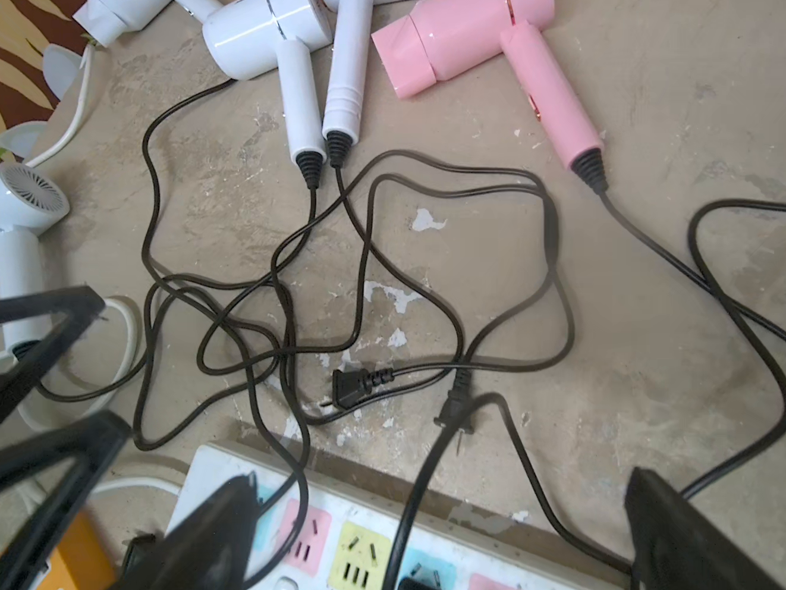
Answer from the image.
| fingertip line-up move for the long white power strip | 7.1 cm to the left and 18.3 cm down |
| the black plug at <459, 398> offset from gripper (L/R) | 1.3 cm to the right |
| distance camera to the long white power strip | 24.5 cm |
| end effector to the black plug at <459, 398> axial | 15.0 cm |
